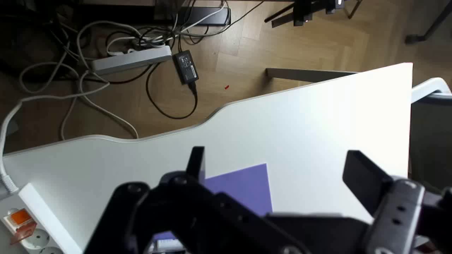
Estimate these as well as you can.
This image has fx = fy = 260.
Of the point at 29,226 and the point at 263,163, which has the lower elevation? The point at 263,163
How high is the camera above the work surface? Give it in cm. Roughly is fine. 49cm
